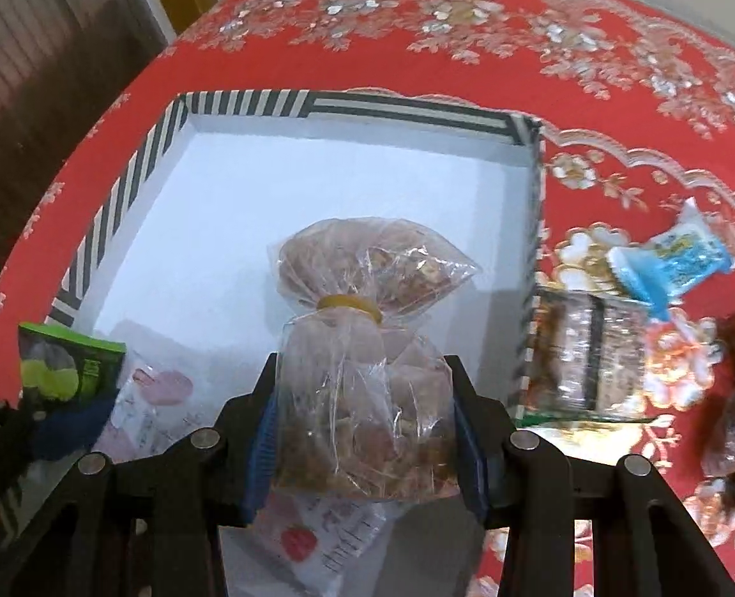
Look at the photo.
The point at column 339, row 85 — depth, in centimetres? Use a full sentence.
The camera is separated from the point at column 339, row 85 by 24.7 cm.
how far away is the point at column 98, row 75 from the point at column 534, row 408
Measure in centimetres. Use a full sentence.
Going straight from the point at column 534, row 408 to the point at column 98, row 75 covers 65.1 cm.
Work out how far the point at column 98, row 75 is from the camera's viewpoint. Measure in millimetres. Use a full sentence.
The distance from the camera to the point at column 98, row 75 is 410 mm.
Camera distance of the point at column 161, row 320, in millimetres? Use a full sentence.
The point at column 161, row 320 sits 189 mm from the camera.
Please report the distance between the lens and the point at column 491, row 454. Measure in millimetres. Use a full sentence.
From the viewpoint of this photo, the point at column 491, row 454 is 76 mm away.
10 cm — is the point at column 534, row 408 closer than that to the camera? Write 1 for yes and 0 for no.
0
